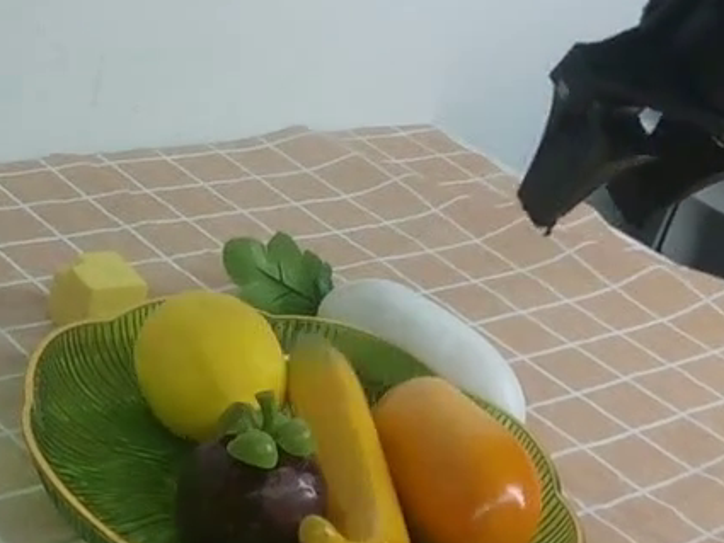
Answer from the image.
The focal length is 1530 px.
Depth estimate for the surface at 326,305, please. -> about 84.5 centimeters
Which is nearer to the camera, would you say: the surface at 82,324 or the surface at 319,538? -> the surface at 319,538
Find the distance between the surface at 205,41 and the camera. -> about 106.9 centimeters
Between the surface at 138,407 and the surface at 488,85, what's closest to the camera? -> the surface at 138,407
